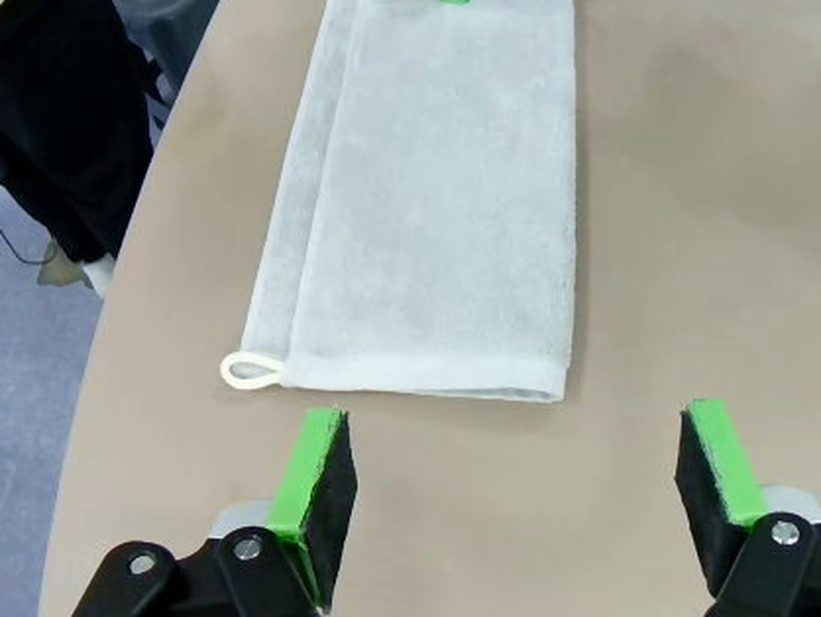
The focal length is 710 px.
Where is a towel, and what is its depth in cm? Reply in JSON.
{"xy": [415, 274], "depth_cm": 40.9}
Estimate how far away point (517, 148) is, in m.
0.449
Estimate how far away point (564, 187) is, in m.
0.430
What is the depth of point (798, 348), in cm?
38.1
